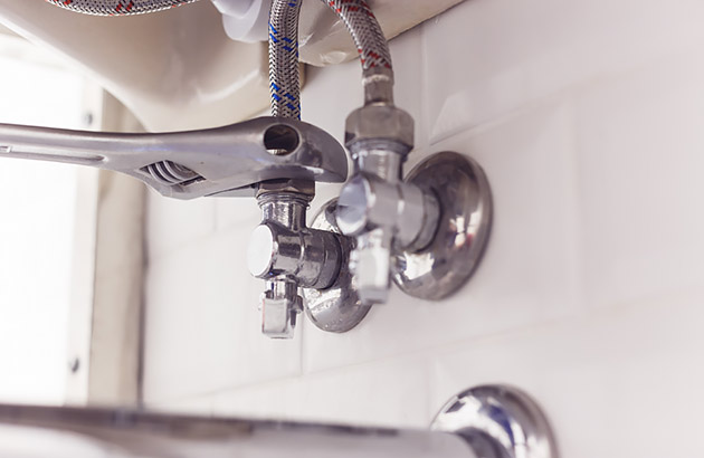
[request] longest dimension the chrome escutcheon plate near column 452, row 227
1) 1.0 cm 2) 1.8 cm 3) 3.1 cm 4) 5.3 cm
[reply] 4)
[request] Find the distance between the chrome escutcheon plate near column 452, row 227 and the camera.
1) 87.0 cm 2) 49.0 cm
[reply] 2)
